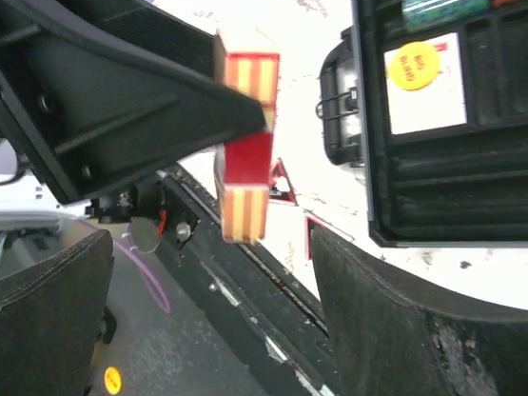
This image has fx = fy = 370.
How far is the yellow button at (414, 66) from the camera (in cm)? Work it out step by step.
Actual size ≈ 4.8 cm
Edges: (404, 88), (426, 43)
Apparent size = √((426 − 404)² + (88 − 43)²) = 50 px
Depth = focal length × actual size / apparent size = 370 × 4.8 / 50 = 35.5 cm
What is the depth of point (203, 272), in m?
0.578
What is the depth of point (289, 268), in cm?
48.7
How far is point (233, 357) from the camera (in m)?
0.532
